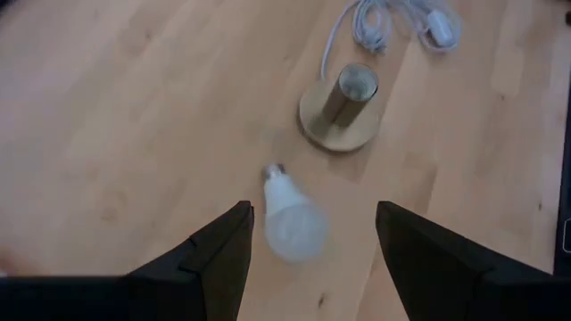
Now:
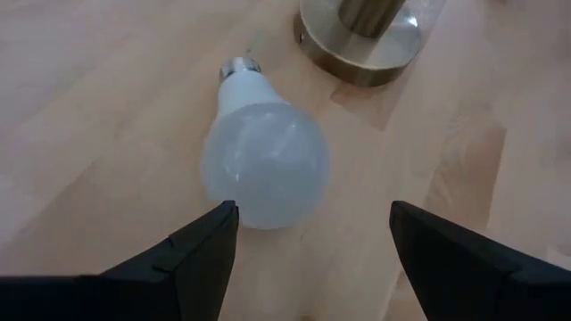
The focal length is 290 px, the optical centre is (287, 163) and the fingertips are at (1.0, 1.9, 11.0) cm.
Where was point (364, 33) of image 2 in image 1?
[341, 124]
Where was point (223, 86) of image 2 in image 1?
[267, 185]
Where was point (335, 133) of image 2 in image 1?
[330, 191]
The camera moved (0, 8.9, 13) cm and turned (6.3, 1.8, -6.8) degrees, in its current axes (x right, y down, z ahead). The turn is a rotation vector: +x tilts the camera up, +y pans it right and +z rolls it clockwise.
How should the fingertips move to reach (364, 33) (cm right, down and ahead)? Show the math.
In image 1: (341, 124)
Lens distortion: small
Without the rotation = (341, 124) rotated by (-6.3, -1.8, 6.8) degrees = (334, 162)
Disparity in y = 162 - 33 = 129 px
Pixels from centre = 162 - 163 = -1 px
Depth = (focal length * move down - pixels from centre * move ahead) / disparity = (290 * 8.9 - (-1) * 13) / 129 = (2581 - (-13)) / 129 = 2594 / 129 = 20.1 cm
Right of the camera = (x - centre x) * depth / focal length = (364 - 287) * 20.1 / 290 = 5.3 cm
Down from the camera = (y - centre y) * depth / focal length = (33 - 163) * 20.1 / 290 = -9.0 cm
From the fingertips = (right, down, depth) - fingertips = (5.3, -9.0, 20.1) - (1.0, 1.9, 11.0) = (4.3, -10.9, 9.1) cm
Between the fingers? no
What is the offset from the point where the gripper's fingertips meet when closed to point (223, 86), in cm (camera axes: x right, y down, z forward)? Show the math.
In image 1: (267, 185)
Lens distortion: small
Without the rotation = (267, 185) rotated by (-6.3, -1.8, 6.8) degrees = (253, 214)
Disparity in y = 214 - 86 = 128 px
Pixels from centre = 214 - 163 = 51 px
Depth = (focal length * move down - pixels from centre * move ahead) / disparity = (290 * 8.9 - 51 * 13) / 128 = (2581 - 663) / 128 = 1918 / 128 = 15.0 cm
Right of the camera = (x - centre x) * depth / focal length = (223 - 287) * 15.0 / 290 = -3.3 cm
Down from the camera = (y - centre y) * depth / focal length = (86 - 163) * 15.0 / 290 = -4.0 cm
From the fingertips = (right, down, depth) - fingertips = (-3.3, -4.0, 15.0) - (1.0, 1.9, 11.0) = (-4.3, -5.9, 4.0) cm
Between the fingers? no
